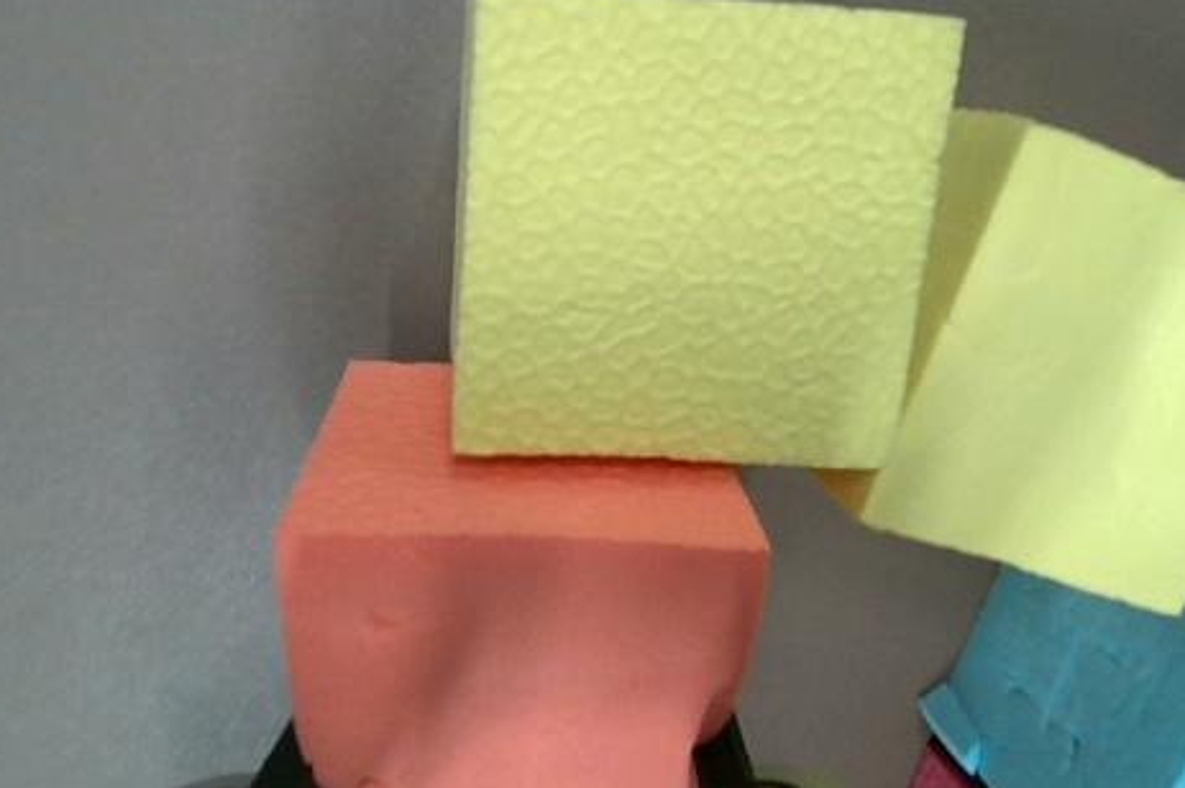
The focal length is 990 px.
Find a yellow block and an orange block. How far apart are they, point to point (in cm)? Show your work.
Yellow block: at (699, 177), depth ≈ 10.5 cm
Orange block: at (518, 638), depth ≈ 10.8 cm
Gap across the image ≈ 5.4 cm
Depth gap = 10.8 - 10.5 = 0.3 cm
Total distance = √(gap across the image² + depth gap²) = √(5.4² + 0.3²) = 5.4 cm
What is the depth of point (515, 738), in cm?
11.3
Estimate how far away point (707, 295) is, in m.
0.109
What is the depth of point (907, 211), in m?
0.109
